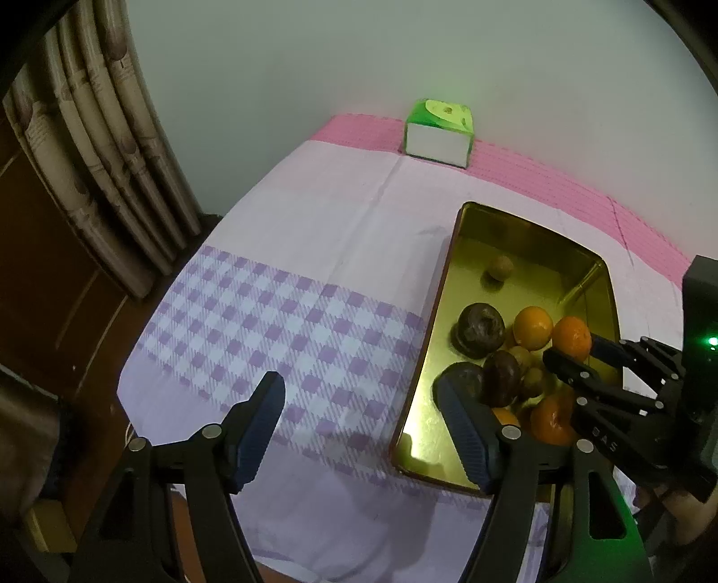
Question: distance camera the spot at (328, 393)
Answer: The camera is 19.3 cm from the spot at (328, 393).

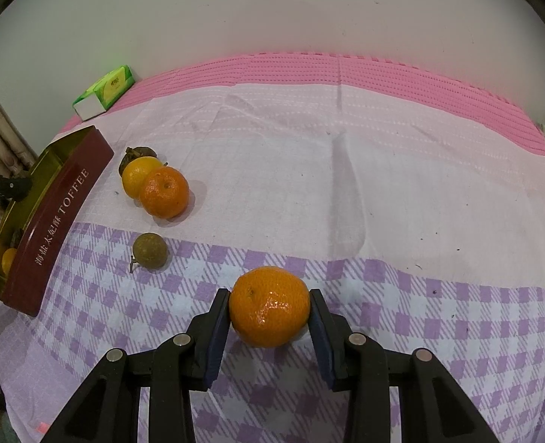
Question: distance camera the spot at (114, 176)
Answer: The camera is 21.1 cm from the spot at (114, 176).

